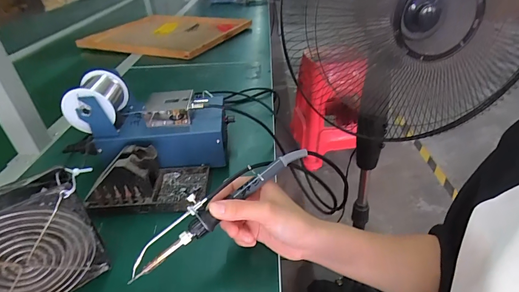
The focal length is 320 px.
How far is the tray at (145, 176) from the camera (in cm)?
41.8
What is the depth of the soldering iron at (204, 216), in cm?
31.9
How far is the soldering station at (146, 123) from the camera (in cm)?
46.9
